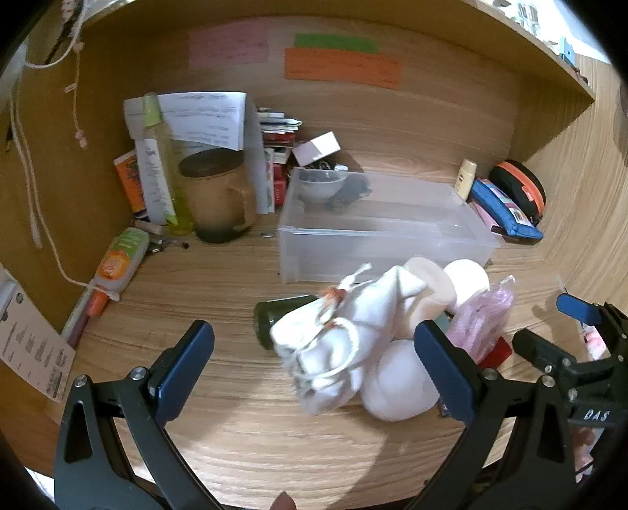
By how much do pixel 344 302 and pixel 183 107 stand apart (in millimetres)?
280

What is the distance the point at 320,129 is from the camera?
1.319ft

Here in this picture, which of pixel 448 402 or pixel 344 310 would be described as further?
pixel 344 310

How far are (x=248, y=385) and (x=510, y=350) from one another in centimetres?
27.9

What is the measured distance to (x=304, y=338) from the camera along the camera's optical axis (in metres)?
0.118

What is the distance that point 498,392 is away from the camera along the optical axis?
4.9cm

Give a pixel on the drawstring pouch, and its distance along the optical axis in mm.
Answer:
[333,341], 116 mm

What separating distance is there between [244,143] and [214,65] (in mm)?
199

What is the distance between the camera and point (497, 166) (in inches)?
15.46

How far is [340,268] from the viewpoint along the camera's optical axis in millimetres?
270

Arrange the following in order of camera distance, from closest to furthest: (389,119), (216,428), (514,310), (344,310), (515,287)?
1. (344,310)
2. (216,428)
3. (514,310)
4. (515,287)
5. (389,119)

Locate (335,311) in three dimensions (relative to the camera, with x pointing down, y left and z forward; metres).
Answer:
(0.030, -0.011, 0.122)

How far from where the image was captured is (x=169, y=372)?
63 mm

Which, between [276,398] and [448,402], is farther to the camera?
[276,398]

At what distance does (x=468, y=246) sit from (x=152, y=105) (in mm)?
421

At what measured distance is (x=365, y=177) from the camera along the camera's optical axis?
1.146 feet

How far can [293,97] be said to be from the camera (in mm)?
360

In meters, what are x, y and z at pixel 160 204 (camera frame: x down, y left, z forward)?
(-0.079, 0.246, 0.323)
